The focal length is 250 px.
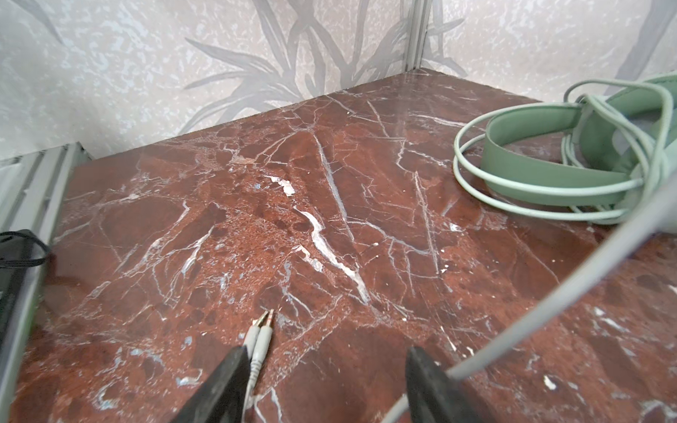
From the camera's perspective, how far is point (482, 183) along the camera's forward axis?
0.986 feet

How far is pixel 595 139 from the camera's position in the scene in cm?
28.7

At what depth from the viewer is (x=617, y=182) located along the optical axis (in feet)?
0.69

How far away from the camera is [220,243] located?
23.7cm

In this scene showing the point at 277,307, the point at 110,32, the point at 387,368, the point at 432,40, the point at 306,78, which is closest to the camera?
the point at 387,368

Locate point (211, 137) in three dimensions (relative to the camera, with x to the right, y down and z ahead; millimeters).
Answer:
(-206, -112, 395)

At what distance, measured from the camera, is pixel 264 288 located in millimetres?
204

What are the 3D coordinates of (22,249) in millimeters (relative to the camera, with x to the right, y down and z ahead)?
(-294, 33, 216)

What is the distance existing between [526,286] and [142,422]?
27.5 centimetres

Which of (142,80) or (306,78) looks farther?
(306,78)

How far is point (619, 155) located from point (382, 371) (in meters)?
0.31

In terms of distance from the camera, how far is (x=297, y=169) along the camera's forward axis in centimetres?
32.5

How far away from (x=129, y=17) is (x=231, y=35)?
14.6 centimetres

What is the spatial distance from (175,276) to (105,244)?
9.8 cm

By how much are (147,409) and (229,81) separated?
1.595ft

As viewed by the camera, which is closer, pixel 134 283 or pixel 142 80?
pixel 134 283

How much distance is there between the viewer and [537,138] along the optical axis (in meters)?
0.37

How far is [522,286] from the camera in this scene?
8.14 inches

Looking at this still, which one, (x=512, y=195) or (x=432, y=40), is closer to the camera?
(x=512, y=195)

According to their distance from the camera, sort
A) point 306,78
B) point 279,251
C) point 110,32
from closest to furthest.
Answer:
point 279,251
point 110,32
point 306,78

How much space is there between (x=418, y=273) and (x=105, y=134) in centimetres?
52.8

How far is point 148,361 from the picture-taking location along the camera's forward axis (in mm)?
163

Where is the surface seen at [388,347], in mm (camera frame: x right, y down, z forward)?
(33, 86, 173)
